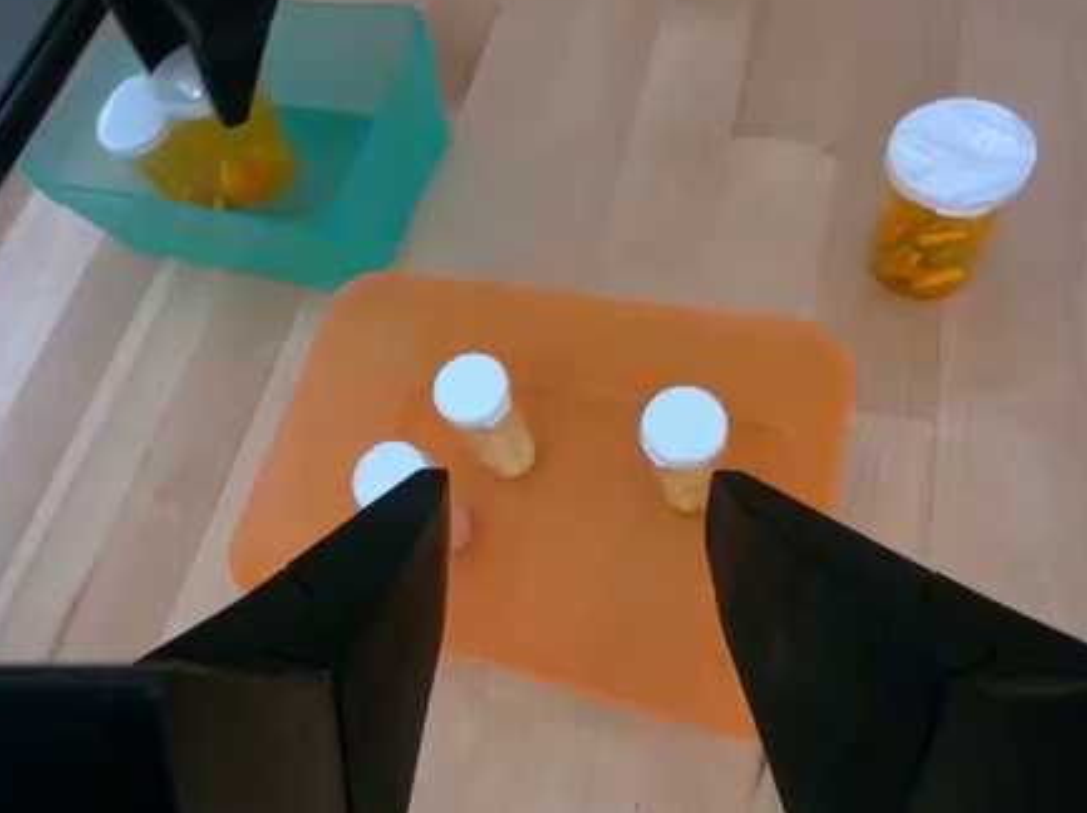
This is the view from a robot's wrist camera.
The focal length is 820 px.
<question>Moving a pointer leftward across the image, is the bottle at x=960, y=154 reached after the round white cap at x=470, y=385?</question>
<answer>No.</answer>
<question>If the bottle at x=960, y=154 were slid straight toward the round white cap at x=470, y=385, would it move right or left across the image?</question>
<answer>Left.</answer>
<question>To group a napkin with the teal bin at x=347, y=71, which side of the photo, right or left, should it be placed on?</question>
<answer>Left.</answer>
